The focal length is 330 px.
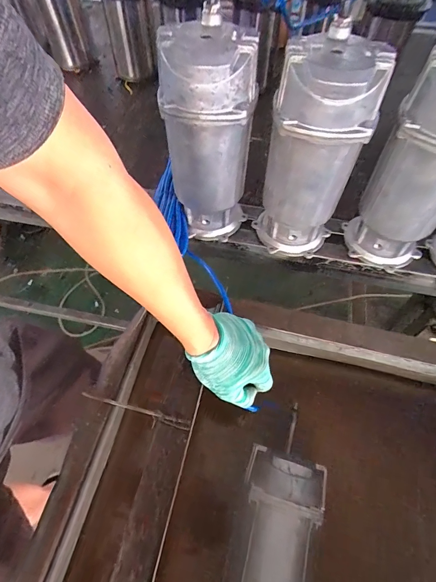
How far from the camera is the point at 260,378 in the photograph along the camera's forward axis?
424mm

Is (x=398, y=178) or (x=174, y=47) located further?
(x=398, y=178)

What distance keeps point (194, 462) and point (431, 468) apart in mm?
396

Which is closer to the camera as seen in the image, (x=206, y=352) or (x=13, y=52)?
(x=13, y=52)

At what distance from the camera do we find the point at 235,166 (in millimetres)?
461

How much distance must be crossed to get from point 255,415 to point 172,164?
45.8 cm

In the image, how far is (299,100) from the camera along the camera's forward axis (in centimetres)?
38.5

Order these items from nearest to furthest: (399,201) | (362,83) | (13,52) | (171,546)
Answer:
(13,52)
(362,83)
(399,201)
(171,546)

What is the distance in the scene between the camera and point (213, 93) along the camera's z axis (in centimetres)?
39.4

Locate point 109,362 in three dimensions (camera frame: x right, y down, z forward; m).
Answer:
(-0.158, 0.103, 0.478)

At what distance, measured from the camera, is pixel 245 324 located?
449mm

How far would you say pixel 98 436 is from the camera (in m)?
0.44

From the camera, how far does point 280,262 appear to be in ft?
2.06

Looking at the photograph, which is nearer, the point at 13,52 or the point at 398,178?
the point at 13,52

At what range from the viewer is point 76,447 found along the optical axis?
43.5cm

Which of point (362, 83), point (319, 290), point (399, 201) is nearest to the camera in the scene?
point (362, 83)

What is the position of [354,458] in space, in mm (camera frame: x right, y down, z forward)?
(249, 304, 598)

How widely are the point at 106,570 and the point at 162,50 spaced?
0.75 metres

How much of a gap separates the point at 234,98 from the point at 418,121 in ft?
0.74

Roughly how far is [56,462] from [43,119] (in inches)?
48.87

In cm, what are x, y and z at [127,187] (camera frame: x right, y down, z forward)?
(-7.3, -8.3, 26.5)

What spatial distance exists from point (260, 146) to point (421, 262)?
0.44m

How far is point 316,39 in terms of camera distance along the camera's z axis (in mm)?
396
